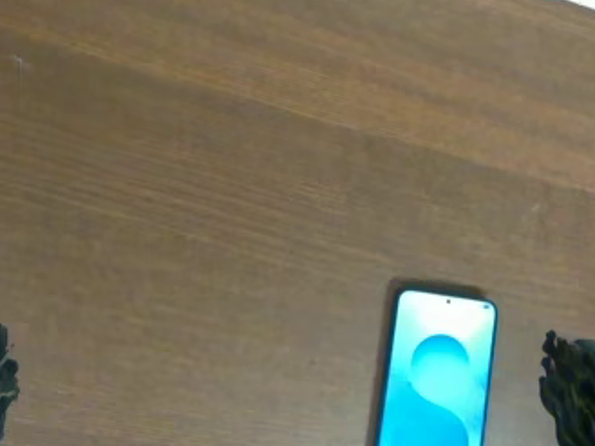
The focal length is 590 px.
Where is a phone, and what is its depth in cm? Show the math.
Pixel: (443, 322)
Edges: (381, 382), (487, 394)
Span in pixels = √((487 − 381)² + (394 − 382)²) = 107 px
True span ≈ 7.7 cm
Distance = focal length × true span / span in pixels = 590 × 7.7 / 107 = 42.5 cm
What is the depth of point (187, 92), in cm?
40.6
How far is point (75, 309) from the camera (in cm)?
37.4
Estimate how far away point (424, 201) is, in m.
0.429
